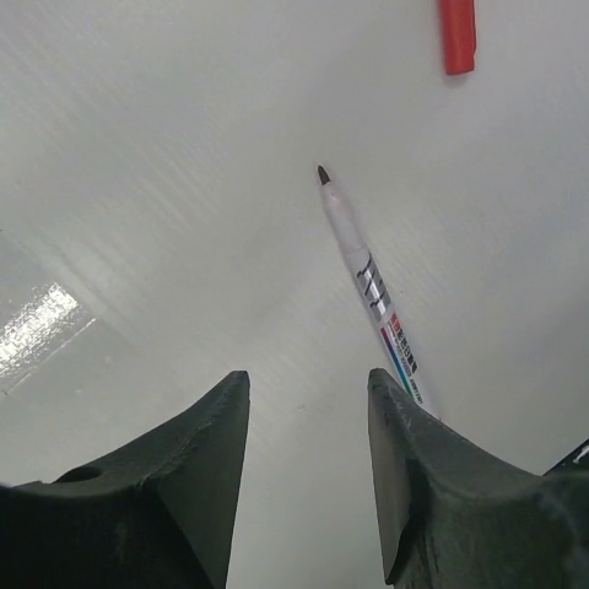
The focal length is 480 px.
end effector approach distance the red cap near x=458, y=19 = 0.112 m
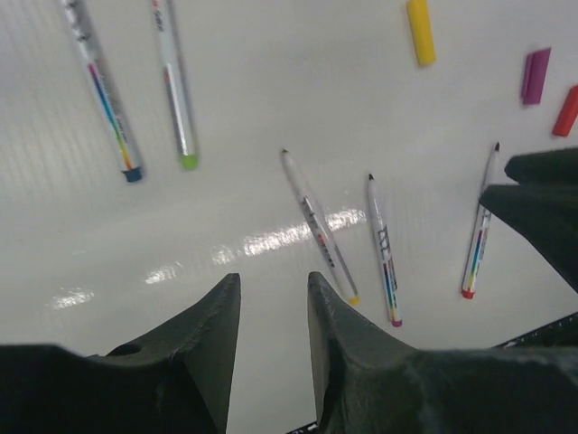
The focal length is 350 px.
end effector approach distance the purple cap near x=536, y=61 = 0.186 m
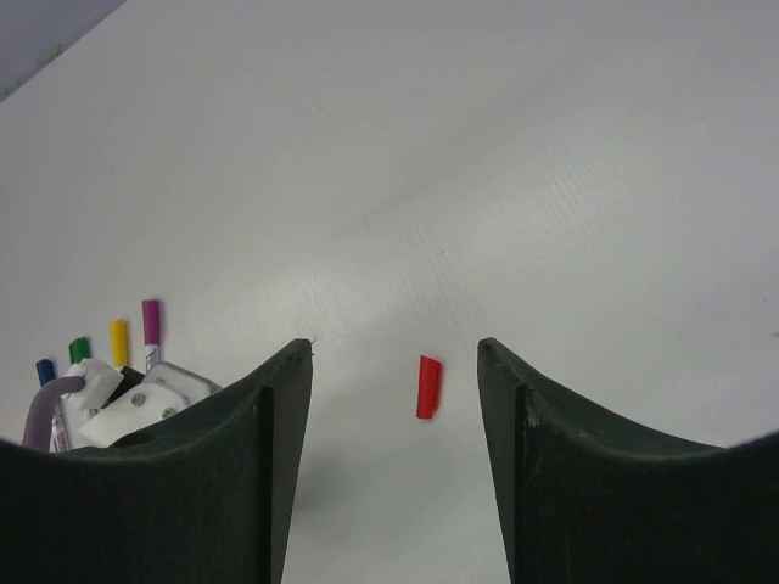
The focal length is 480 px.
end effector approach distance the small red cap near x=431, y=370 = 0.082 m
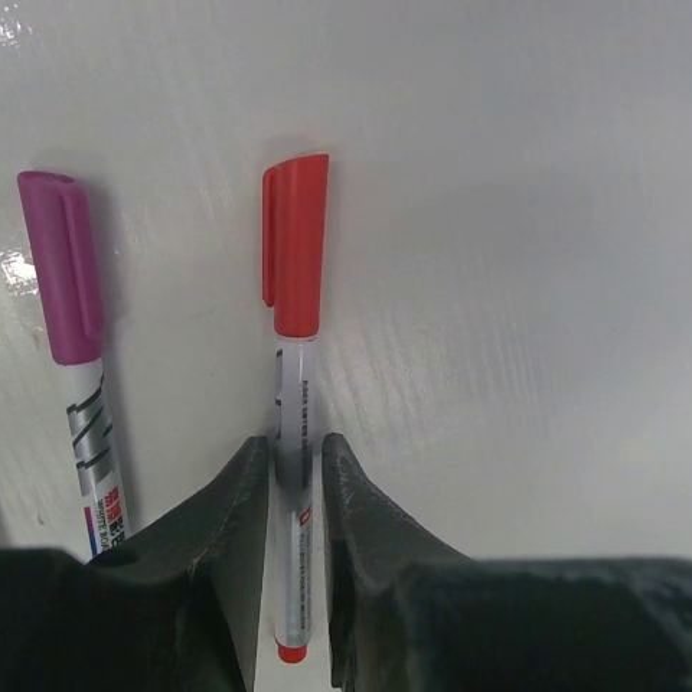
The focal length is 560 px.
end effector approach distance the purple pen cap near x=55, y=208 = 0.018 m
